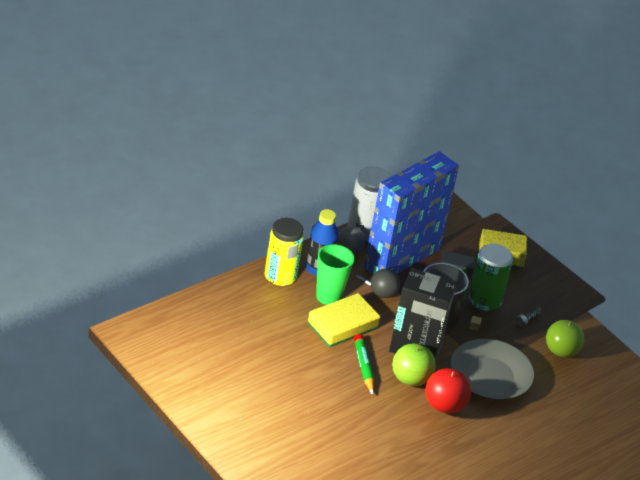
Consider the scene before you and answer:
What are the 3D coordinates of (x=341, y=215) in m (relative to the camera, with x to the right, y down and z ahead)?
(0.055, -0.063, 5.019)

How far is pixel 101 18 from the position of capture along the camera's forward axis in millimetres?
5531

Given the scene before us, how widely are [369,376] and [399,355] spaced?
0.067 meters

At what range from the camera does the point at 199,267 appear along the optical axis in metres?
4.800

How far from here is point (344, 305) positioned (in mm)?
3681

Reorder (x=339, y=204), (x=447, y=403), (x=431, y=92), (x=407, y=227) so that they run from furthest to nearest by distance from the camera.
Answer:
(x=431, y=92) > (x=339, y=204) > (x=407, y=227) > (x=447, y=403)

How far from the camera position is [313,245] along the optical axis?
374.1cm

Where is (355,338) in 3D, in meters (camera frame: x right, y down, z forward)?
(0.066, 0.183, 3.642)

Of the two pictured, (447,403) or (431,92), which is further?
(431,92)

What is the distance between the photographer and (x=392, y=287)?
3.723m

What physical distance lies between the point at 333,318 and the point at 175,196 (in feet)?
4.659

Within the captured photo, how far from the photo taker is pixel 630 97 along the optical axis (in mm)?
5578

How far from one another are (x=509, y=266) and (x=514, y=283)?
142 millimetres

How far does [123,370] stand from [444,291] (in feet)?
1.964

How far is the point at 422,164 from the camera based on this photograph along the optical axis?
3.730 m

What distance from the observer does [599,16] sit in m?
5.872

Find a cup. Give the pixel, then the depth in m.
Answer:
(333,272), 3.655 m

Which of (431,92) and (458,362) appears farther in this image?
(431,92)
